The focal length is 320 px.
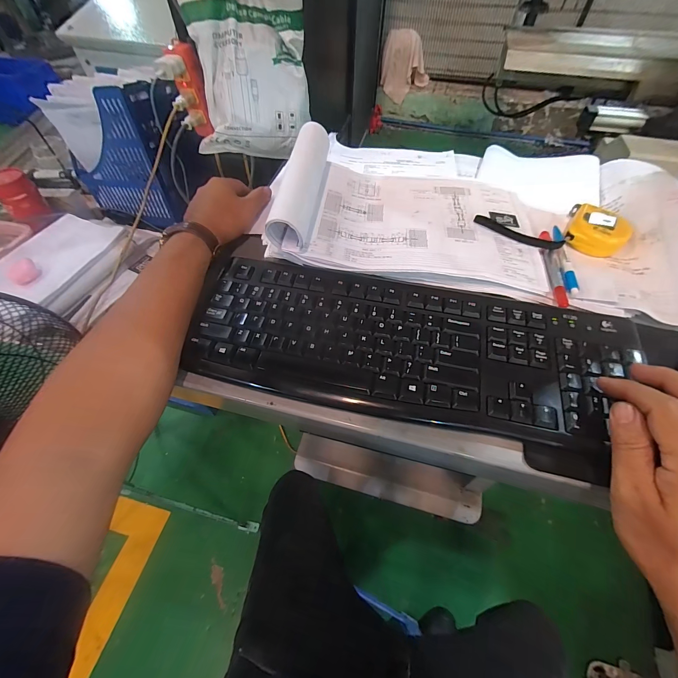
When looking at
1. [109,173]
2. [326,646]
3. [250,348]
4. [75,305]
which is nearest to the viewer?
[250,348]

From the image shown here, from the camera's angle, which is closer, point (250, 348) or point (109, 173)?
point (250, 348)

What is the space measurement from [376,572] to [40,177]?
1620mm

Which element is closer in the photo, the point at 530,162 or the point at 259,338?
the point at 259,338

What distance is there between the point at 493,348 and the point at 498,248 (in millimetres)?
133

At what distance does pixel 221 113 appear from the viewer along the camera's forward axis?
0.575m

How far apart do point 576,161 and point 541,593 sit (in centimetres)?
127.9

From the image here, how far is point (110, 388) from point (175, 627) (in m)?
1.198

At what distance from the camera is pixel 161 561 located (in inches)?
42.40

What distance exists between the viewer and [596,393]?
0.276 meters

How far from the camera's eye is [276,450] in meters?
1.318

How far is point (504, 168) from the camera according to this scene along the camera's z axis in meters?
0.491

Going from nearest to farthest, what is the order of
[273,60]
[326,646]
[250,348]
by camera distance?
[250,348] < [326,646] < [273,60]

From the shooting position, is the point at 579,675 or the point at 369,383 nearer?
the point at 369,383

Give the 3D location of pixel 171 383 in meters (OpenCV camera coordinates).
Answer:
(-0.163, 0.043, 0.309)

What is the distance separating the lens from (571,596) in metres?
1.019

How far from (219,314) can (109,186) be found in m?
0.788

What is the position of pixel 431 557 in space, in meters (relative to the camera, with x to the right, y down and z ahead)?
(0.334, 0.788, 1.142)

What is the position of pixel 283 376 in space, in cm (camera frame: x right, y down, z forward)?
(-5.3, 3.5, 30.2)

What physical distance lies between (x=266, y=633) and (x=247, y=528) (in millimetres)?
739

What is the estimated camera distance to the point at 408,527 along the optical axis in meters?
1.178

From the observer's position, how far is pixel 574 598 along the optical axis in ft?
3.323

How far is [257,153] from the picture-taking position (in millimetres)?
638
